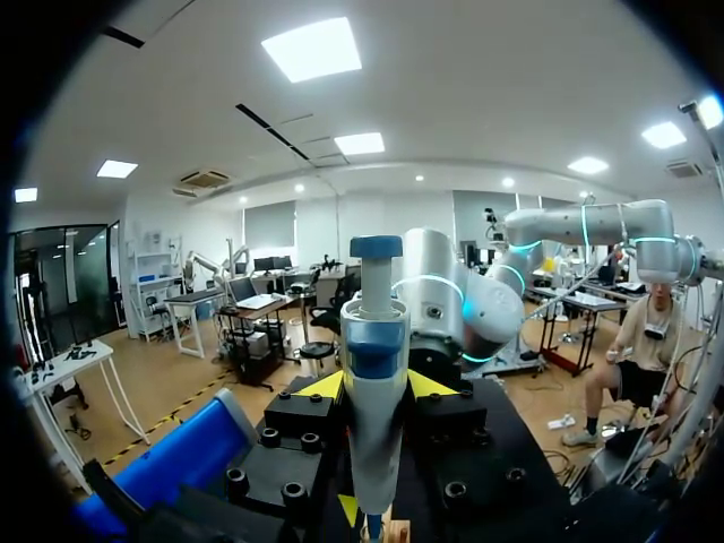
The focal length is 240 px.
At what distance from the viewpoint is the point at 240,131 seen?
196.4cm

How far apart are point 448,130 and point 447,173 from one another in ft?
4.89

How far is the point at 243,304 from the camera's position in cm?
193.6

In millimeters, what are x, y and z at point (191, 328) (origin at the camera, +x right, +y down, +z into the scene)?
(-3222, 812, 3300)

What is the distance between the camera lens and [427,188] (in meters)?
4.89

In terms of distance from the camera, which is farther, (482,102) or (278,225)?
(278,225)

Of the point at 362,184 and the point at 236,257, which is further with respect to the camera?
the point at 362,184

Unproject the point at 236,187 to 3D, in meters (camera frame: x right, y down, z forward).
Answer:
(-2.562, -1.792, 3.714)

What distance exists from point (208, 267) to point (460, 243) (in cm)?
480.0

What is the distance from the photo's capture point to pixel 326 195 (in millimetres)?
5138

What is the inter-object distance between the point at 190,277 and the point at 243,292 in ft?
2.96

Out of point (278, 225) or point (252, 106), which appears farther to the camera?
point (278, 225)

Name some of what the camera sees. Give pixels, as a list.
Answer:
- blue-and-white pipette [375,339]

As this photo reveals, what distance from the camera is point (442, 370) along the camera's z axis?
8.87 inches

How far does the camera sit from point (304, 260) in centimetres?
545.5

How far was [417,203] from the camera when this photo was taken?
507.3 cm

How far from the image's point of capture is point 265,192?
431.6 centimetres

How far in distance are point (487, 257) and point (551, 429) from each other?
4432 millimetres
